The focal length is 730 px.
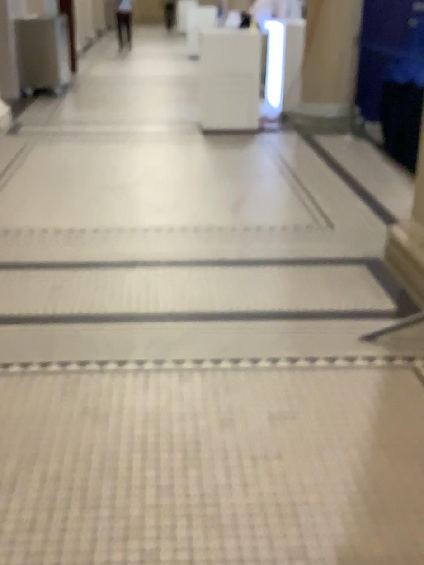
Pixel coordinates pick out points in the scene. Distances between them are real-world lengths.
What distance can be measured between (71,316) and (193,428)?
107 cm

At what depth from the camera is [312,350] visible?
3.11m

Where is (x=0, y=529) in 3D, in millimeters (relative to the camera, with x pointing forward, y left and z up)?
(2068, 595, -693)

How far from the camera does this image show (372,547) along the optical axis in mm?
2044

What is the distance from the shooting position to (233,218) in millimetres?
4752

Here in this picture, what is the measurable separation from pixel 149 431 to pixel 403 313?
1.47 m

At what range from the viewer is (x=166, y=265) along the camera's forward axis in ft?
13.1

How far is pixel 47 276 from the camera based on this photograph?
3.84 meters

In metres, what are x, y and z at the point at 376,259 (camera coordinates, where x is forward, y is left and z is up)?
(4.12, -0.91, 0.13)

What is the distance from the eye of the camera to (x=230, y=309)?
11.4ft

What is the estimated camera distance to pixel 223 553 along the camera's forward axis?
2005 millimetres

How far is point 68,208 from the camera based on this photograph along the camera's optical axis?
16.1ft

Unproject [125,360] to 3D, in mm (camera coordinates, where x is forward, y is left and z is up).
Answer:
(2998, 354, -318)

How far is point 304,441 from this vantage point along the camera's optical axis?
2.48 meters
